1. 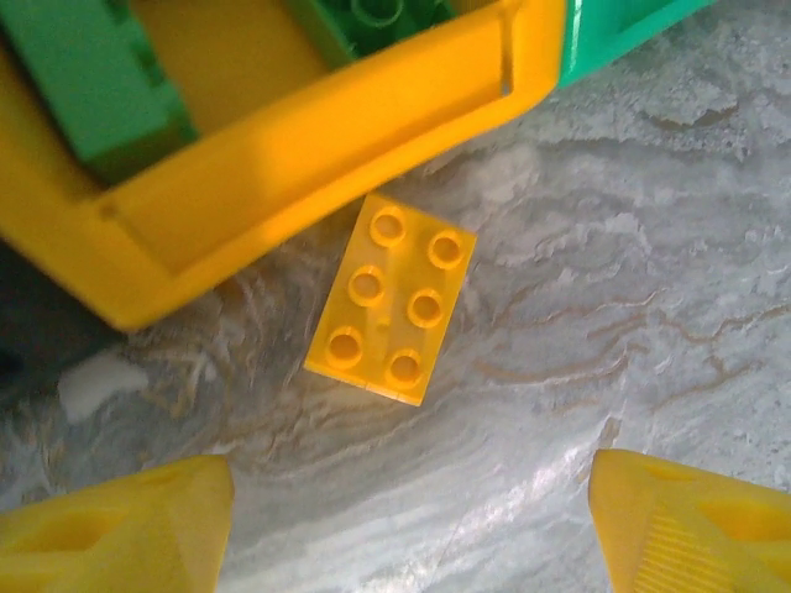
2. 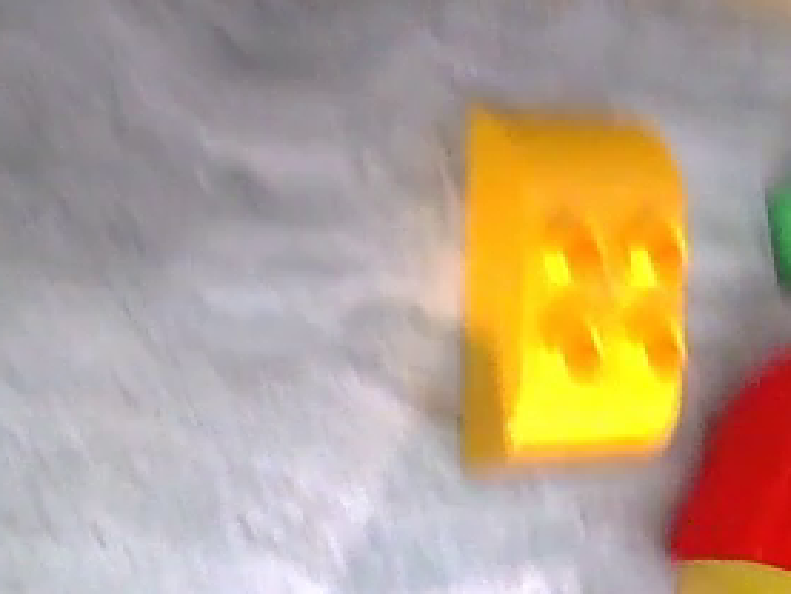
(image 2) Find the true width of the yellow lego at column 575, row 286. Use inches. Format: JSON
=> {"result_in": 1.4}
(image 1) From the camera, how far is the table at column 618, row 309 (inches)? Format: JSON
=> {"result_in": 6.2}
